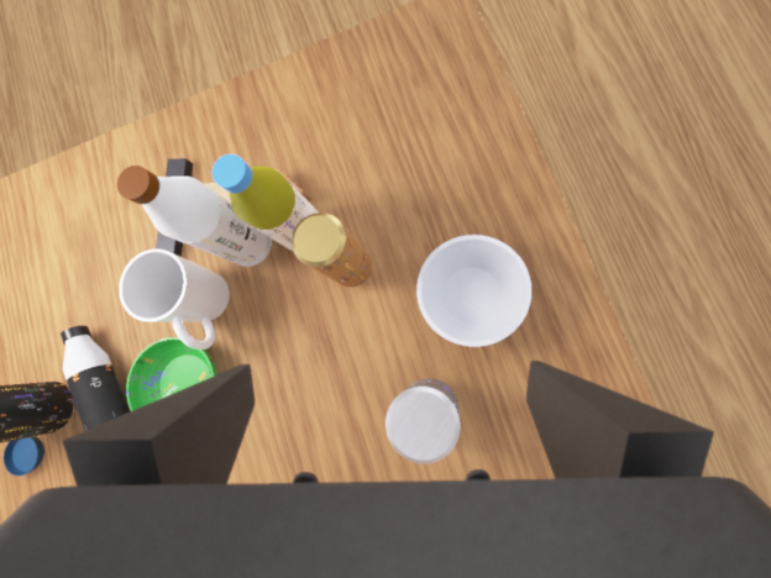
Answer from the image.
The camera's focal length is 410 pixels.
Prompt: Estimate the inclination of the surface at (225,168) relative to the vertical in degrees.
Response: ~90°

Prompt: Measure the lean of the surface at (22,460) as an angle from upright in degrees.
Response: ~90°

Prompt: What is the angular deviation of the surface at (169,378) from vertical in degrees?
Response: ~90°

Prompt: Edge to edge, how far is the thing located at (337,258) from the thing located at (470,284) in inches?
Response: ~2.5in

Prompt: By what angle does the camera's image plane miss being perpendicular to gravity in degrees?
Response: ~13°

